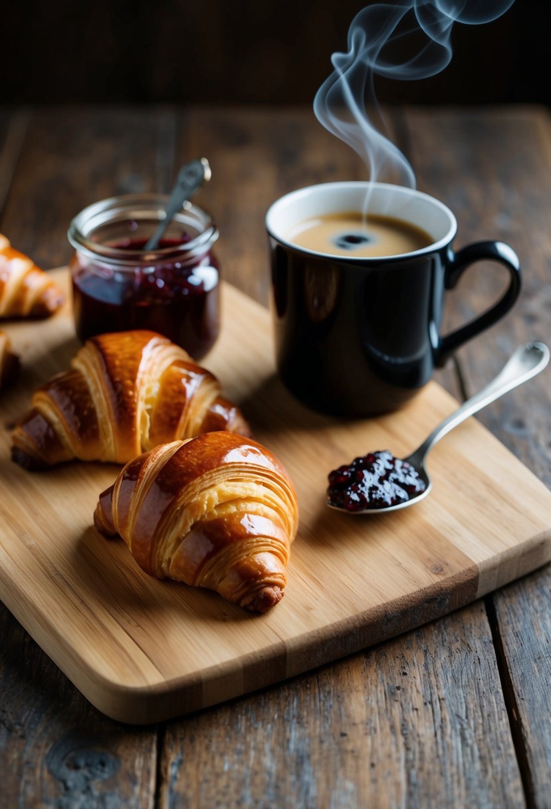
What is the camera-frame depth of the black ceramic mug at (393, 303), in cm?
70.0
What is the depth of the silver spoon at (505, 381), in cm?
71.3
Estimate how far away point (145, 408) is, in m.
0.678
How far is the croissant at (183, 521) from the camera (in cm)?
61.1
